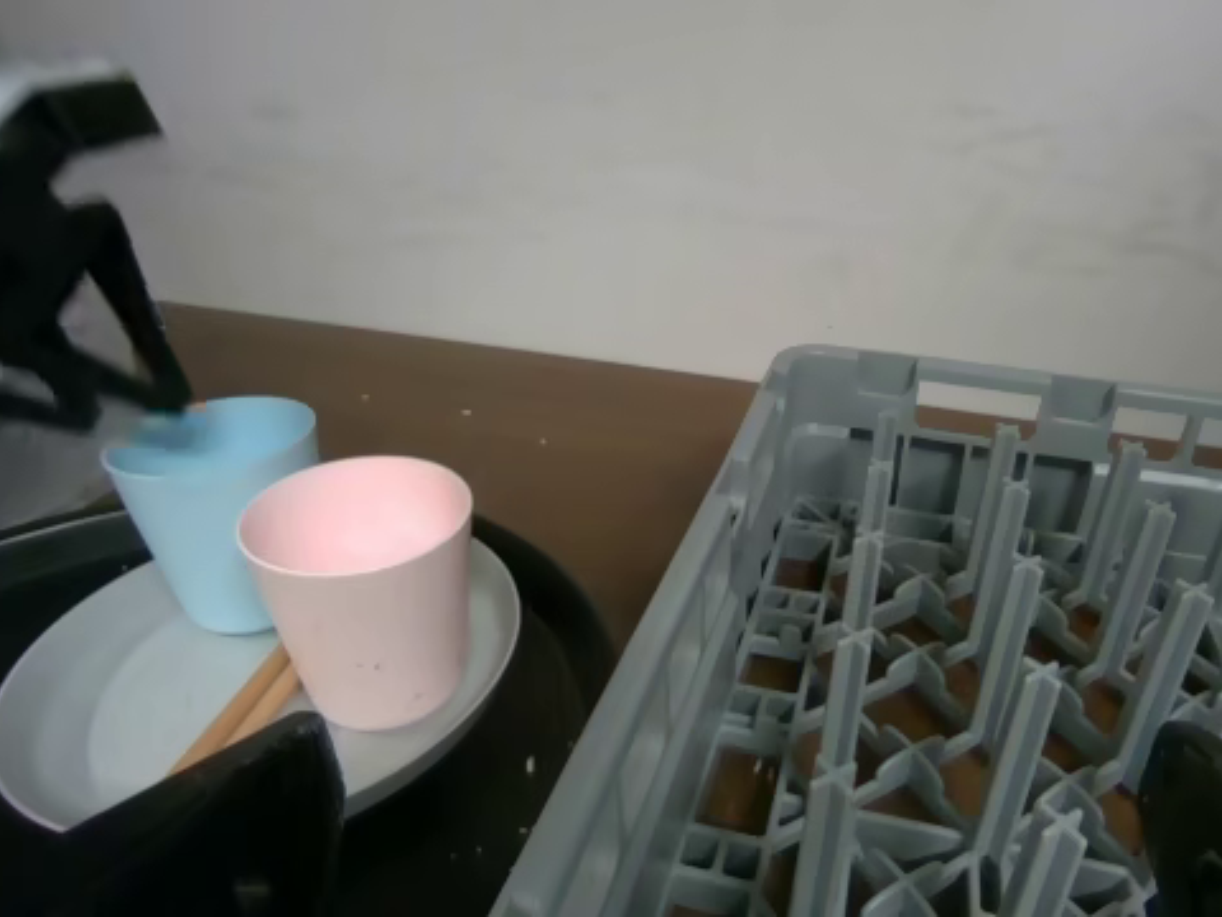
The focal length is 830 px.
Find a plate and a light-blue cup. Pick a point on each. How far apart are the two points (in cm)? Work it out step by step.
Plate: pixel (128, 676), depth ~ 33.4 cm
Light-blue cup: pixel (235, 434), depth ~ 36.5 cm
Offset in the image plane ~ 10.3 cm
Depth offset = 36.5 - 33.4 = 3.1 cm
Straight-line distance = sqrt(offset in the image plane**2 + depth offset**2) = sqrt(10.3**2 + 3.1**2) = 10.8 cm
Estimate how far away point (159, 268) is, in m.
0.736
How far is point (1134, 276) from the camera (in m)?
0.557
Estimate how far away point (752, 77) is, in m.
0.554
